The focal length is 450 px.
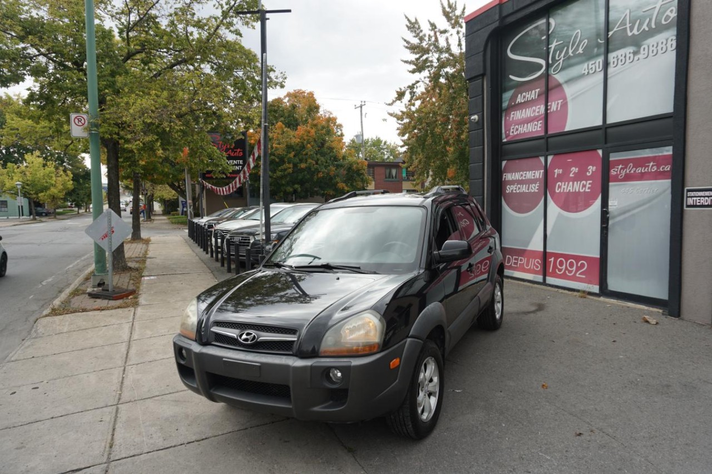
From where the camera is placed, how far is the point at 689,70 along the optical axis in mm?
5859

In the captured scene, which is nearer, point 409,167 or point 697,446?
point 697,446

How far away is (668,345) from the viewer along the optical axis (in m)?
5.09

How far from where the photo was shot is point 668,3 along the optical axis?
20.6ft

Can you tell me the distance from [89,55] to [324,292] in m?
7.87

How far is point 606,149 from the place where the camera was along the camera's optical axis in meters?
7.18

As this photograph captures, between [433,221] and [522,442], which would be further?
[433,221]

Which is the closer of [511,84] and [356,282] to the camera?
[356,282]

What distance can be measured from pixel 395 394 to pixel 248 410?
95 centimetres

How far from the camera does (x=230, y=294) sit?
3.39m

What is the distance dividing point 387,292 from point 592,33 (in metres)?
6.79

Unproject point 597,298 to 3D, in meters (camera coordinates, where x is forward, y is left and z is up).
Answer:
(7.29, -3.91, -1.00)

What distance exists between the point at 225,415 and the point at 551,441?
248 centimetres

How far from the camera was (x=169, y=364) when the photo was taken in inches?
191

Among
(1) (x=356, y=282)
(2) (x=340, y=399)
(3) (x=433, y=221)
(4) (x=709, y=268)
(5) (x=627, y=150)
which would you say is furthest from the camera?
(5) (x=627, y=150)

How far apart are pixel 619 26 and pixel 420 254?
5.97 metres

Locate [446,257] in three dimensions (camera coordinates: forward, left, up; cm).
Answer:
(355, -71, -16)

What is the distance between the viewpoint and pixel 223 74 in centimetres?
1067

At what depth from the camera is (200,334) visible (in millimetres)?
3068

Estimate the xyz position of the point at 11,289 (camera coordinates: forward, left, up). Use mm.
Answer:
(9266, 7086, -1088)

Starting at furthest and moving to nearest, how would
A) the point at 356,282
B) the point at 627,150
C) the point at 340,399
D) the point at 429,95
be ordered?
the point at 429,95, the point at 627,150, the point at 356,282, the point at 340,399

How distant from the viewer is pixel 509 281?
904cm

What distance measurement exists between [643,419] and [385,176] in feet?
144
